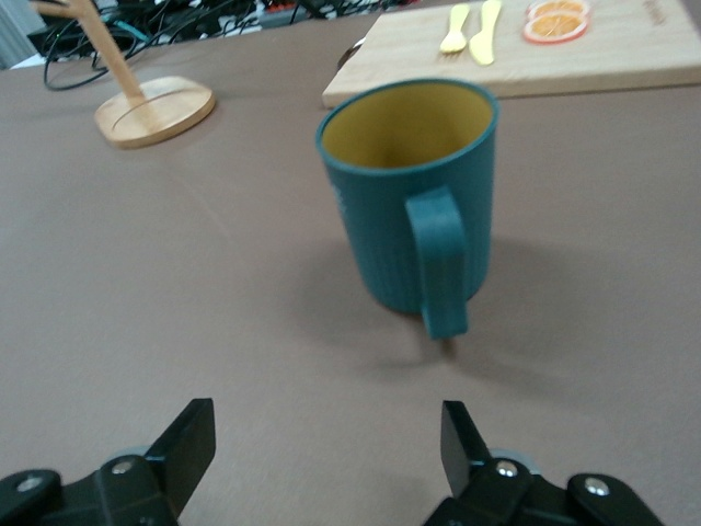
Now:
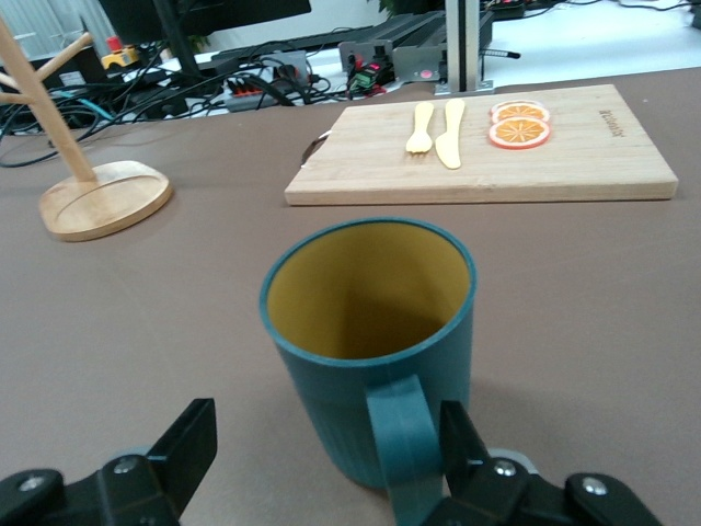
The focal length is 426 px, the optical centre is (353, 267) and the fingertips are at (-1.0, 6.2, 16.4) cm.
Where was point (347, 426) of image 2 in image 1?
[388, 244]
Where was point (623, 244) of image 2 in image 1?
[649, 126]
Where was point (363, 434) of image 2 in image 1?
[401, 249]
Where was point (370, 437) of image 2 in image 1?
[408, 242]
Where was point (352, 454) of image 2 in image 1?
[391, 276]
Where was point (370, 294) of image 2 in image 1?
[407, 148]
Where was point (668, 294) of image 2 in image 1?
[687, 165]
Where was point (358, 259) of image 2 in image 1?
[396, 115]
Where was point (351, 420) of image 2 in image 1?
[391, 235]
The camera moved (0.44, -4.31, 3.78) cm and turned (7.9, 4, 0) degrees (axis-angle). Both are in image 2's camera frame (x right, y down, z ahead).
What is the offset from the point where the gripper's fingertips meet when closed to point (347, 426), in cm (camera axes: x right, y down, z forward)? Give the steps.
Same point in image 1: (388, 244)
Lens distortion: small
With the camera's turn undone = (388, 244) rotated by (-7.9, -4, 0) degrees = (358, 303)
Disparity in y = 303 - 426 = -123 px
Pixels from centre = 303 - 267 = 36 px
Depth = (focal length * move down - pixels from centre * move ahead) / disparity = (426 * (-4.31) - 36 * 3.78) / (-123) = (-1836.06 - 136.08) / (-123) = -1972.14 / (-123) = 16.0 cm
Right of the camera = (x - centre x) * depth / focal length = (347 - 353) * 16.0 / 426 = -0.2 cm
Down from the camera = (y - centre y) * depth / focal length = (426 - 267) * 16.0 / 426 = 6.0 cm
From the fingertips = (right, down, depth) - fingertips = (-0.2, 6.0, 16.0) - (-1.0, 6.2, 16.4) = (0.8, -0.2, -0.4) cm
Between the fingers? yes
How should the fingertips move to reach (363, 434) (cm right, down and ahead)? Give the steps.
Same point in image 1: (401, 249)
Lens distortion: small
With the camera's turn undone = (401, 249) rotated by (-7.9, -4, 0) degrees = (371, 308)
Disparity in y = 308 - 434 = -126 px
Pixels from centre = 308 - 267 = 41 px
Depth = (focal length * move down - pixels from centre * move ahead) / disparity = (426 * (-4.31) - 41 * 3.78) / (-126) = (-1836.06 - 154.98) / (-126) = -1991.04 / (-126) = 15.8 cm
Right of the camera = (x - centre x) * depth / focal length = (363 - 353) * 15.8 / 426 = 0.4 cm
Down from the camera = (y - centre y) * depth / focal length = (434 - 267) * 15.8 / 426 = 6.2 cm
From the fingertips = (right, down, depth) - fingertips = (0.4, 6.2, 15.8) - (-1.0, 6.2, 16.4) = (1.4, 0.0, -0.6) cm
Between the fingers? yes
